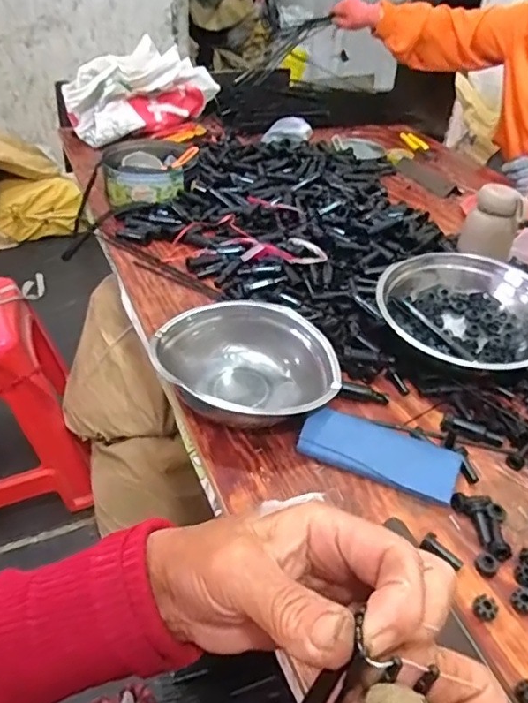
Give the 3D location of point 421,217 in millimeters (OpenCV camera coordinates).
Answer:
(290, -248, 1011)

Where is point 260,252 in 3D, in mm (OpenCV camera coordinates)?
(-7, -158, 862)

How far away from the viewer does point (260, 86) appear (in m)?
1.488

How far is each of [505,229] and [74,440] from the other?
960 mm

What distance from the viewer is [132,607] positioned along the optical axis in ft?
0.915

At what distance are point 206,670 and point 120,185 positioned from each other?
3.050ft

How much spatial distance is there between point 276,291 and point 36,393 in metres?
0.621

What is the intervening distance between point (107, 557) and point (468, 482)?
416 millimetres

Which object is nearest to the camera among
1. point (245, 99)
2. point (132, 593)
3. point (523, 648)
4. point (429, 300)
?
point (132, 593)

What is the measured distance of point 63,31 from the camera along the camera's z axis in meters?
2.424

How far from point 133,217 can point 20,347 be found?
0.384 meters

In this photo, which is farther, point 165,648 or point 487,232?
point 487,232

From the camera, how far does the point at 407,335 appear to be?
0.693 metres

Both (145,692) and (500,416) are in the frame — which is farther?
(500,416)

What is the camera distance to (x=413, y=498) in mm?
565

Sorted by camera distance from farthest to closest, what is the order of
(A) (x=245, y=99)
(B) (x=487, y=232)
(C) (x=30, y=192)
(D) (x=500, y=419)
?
(C) (x=30, y=192) → (A) (x=245, y=99) → (B) (x=487, y=232) → (D) (x=500, y=419)

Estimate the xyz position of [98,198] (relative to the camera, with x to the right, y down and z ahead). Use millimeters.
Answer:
(-329, -305, 1069)

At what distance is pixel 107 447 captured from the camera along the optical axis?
1.196 metres

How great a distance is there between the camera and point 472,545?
21.15 inches

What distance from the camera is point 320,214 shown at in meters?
0.975

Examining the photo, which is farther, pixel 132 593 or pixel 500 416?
pixel 500 416

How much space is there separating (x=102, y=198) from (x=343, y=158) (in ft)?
1.751

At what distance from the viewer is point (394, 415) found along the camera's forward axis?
2.176ft
